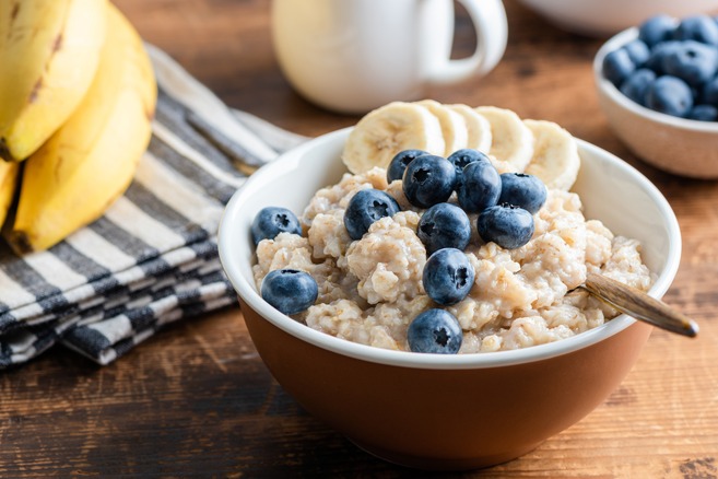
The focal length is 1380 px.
I'd like to know the width of the brown ceramic bowl at pixel (x=448, y=385). Answer in inches. Roughly is fine. -> about 5 in
What depth would a depth sensor at the camera report for the bowl of blueberries at pixel (x=707, y=93)? Answer in inches. Roughly is fine. -> about 25 in
How far from the camera would you say the brown ceramic bowl at pixel (x=448, y=385) is? Answer in inches. Roughly is fine. -> about 17 in
